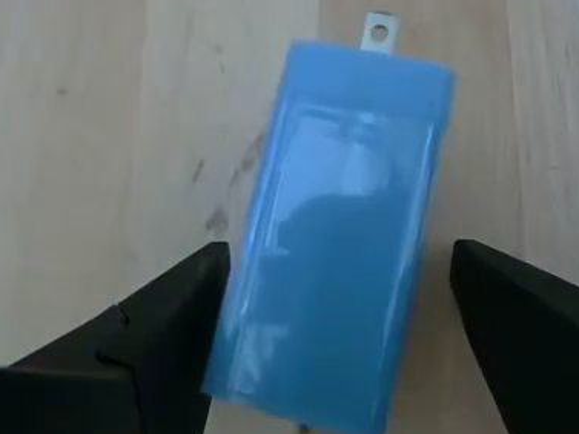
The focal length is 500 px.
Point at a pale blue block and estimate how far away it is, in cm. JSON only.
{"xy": [327, 235], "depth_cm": 8.1}
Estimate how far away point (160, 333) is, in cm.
6.7
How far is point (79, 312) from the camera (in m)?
0.115
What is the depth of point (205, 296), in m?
0.084
